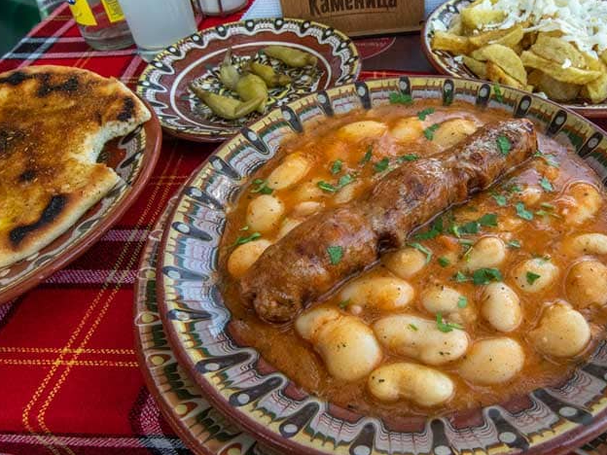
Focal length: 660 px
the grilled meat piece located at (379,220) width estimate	3.0 cm.
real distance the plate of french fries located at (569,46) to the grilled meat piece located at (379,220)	23.7 cm.
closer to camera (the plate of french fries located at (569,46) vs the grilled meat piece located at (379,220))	The grilled meat piece.
